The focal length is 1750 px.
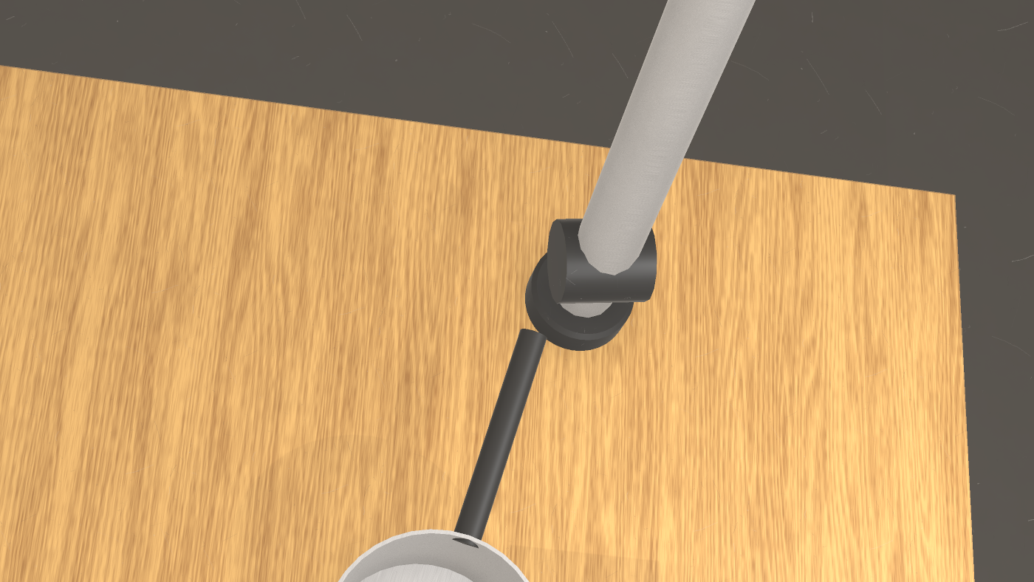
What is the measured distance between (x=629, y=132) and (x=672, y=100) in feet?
0.203

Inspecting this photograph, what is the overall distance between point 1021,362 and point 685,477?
1063 millimetres

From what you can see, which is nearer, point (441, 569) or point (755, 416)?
point (441, 569)

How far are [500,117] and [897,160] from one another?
1.869 feet

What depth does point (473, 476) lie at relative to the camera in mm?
1337

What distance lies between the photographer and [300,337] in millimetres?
1455

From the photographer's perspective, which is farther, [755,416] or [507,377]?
[755,416]

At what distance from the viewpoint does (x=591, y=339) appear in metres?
1.470

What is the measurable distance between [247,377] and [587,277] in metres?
0.292

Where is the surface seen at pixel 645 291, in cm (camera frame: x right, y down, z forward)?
(10.3, 0.0, 141.1)

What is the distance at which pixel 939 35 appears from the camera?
2.561 meters

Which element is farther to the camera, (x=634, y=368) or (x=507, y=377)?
(x=634, y=368)

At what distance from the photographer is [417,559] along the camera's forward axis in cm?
138.6

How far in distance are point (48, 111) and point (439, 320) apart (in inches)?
14.85

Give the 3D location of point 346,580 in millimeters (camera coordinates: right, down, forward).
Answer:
(-128, 218, 1314)

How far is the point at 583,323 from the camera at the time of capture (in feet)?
4.823

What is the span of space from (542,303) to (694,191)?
202 mm

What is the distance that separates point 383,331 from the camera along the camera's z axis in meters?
1.471

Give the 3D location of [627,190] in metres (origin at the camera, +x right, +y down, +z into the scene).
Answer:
(0.082, -0.075, 1.294)

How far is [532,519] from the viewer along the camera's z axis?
143.5cm

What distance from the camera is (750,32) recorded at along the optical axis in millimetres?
2500
